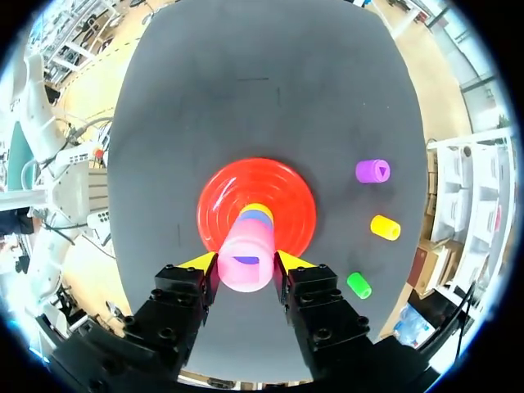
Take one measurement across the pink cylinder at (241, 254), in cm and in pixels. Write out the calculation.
Real span ≈ 3.6 cm
Endpoints: (218, 252), (274, 257)
Apparent span = √((274 - 218)² + (257 - 252)²) = 56 px
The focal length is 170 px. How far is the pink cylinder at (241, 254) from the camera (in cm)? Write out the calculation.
Distance from the camera = focal length × real span / apparent span = 170 × 3.6 / 56 = 10.9 cm
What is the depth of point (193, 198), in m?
0.258
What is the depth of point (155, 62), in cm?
24.5
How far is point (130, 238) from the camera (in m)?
0.276
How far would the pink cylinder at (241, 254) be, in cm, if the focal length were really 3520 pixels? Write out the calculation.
Distance from the camera = focal length × real span / apparent span = 3520 × 3.6 / 56 = 226.3 cm
